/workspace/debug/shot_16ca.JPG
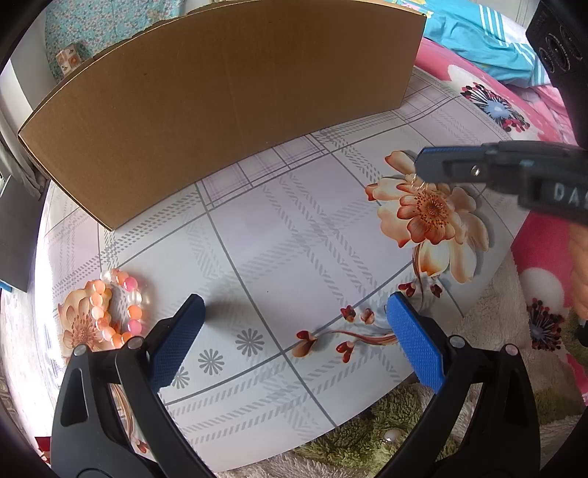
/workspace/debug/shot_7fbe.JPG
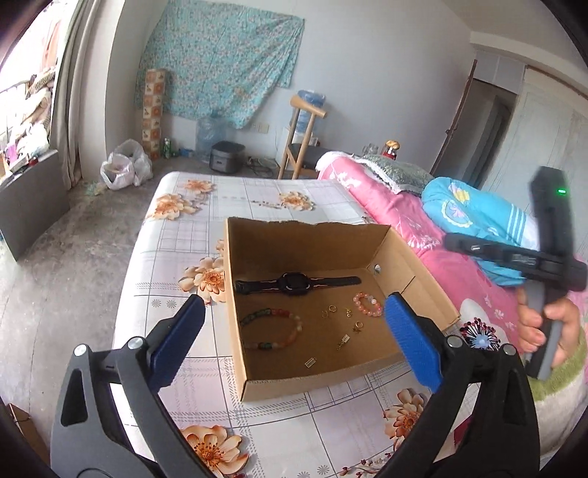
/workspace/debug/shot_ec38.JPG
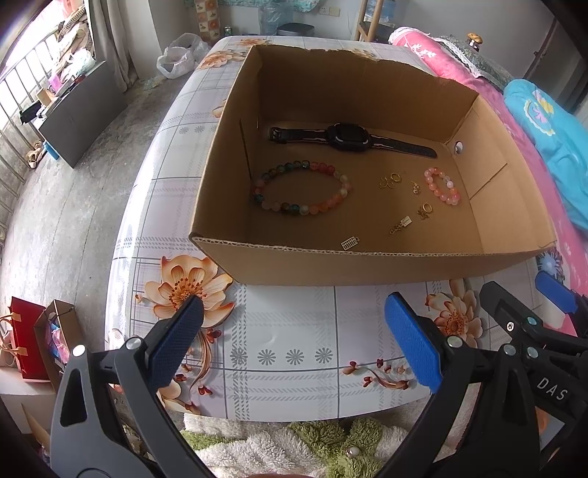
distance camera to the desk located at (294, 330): 18.3 cm.
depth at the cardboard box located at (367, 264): 12.4 cm.
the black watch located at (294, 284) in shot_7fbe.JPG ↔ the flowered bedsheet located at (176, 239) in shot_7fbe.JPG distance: 23.8 cm.
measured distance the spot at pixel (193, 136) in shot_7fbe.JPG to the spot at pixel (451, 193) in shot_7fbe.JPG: 197.6 cm.
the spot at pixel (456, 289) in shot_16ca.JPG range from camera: 11.5 cm.
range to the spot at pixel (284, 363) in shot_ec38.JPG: 17.2 cm.
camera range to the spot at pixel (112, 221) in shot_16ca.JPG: 12.8 cm.
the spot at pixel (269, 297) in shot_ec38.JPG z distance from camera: 19.4 cm.
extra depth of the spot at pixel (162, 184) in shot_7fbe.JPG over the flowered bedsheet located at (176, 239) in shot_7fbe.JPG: 16.1 cm.
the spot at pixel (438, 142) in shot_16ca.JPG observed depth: 17.4 cm.
